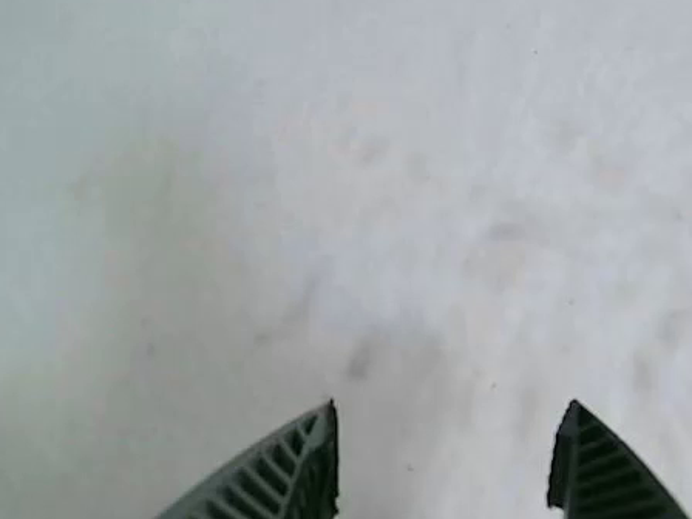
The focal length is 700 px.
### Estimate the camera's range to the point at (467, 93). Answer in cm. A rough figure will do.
17 centimeters

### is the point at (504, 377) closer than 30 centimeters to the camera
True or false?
true

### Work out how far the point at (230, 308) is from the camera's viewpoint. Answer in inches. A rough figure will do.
7 inches

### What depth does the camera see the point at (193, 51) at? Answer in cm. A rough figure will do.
19 centimeters

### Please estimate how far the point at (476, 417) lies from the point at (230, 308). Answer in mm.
63 millimeters

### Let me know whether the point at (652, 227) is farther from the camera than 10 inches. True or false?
false

